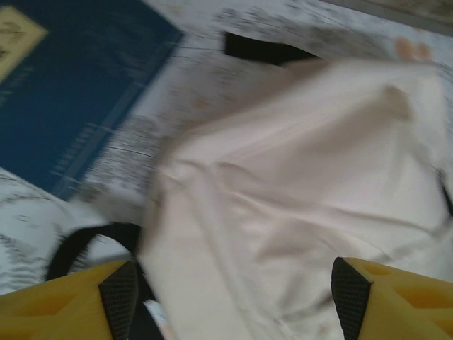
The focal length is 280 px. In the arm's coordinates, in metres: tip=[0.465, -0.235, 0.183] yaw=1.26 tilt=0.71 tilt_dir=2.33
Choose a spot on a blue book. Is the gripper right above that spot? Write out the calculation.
Blue book: at (71, 92)
Going straight down, the gripper lands at: (171, 241)
Gap right in the picture ≈ -0.079 m
Gap up in the picture ≈ 0.118 m
Picture right, in the arm's axes = (cos(yaw), sin(yaw)) = (cos(1.26), sin(1.26)) = (0.306, 0.952)
Picture up, in the arm's axes = (-sin(yaw), cos(yaw)) = (-0.952, 0.306)
Move = gap right × picture right + gap up × picture up = -0.079 × (0.306, 0.952) + 0.118 × (-0.952, 0.306) = (-0.137, -0.039) m
New position = tip + move = (0.465, -0.235) + (-0.137, -0.039) = (0.328, -0.274) m
Distance to move = √((-0.137)² + (-0.039)²) = 0.142 m
Lined up (within 0.02 m)? 0.142 ≥ 0.02, so no
